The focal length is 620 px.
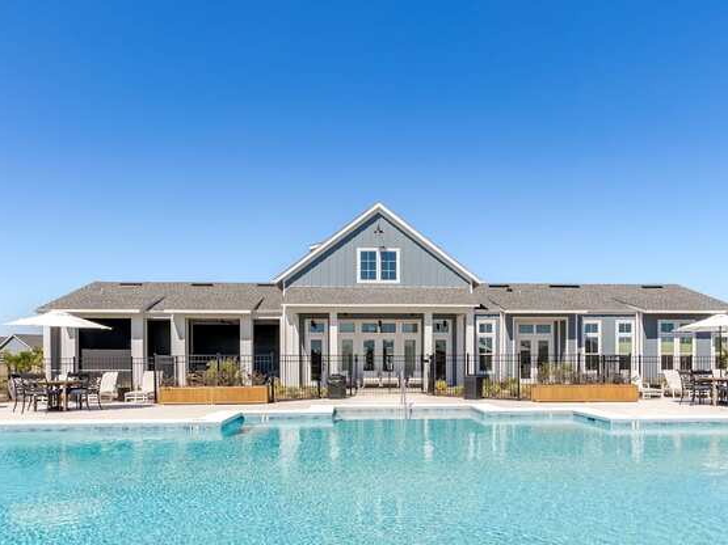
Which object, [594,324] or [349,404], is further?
[594,324]

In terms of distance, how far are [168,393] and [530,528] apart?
50.0 feet

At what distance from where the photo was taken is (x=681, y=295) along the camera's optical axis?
101ft

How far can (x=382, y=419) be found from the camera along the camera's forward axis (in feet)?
59.1

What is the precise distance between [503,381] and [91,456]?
17.1 meters

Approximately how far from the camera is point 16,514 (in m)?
8.86

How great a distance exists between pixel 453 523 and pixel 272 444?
22.2ft

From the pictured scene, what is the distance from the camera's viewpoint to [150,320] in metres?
28.6

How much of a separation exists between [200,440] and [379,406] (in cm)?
638

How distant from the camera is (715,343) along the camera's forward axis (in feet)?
93.6

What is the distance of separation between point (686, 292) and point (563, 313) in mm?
8467

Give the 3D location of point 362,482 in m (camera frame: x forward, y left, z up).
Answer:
(10.41, 0.02, -3.55)

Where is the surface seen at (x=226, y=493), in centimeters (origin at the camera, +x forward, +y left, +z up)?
(978, 216, -348)

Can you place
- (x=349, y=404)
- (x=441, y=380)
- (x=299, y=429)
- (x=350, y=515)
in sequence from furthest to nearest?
(x=441, y=380), (x=349, y=404), (x=299, y=429), (x=350, y=515)

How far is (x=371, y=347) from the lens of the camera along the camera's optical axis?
2759 centimetres

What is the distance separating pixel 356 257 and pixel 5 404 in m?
14.0

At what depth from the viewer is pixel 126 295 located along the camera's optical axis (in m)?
29.3

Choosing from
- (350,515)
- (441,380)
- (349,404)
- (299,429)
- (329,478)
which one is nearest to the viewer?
(350,515)

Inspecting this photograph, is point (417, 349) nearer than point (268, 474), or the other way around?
point (268, 474)

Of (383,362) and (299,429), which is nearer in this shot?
(299,429)

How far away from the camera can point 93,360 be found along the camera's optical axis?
2743 centimetres

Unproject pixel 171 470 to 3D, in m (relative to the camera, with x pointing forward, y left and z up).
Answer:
(11.46, 3.54, -3.66)

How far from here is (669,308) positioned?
2855 centimetres
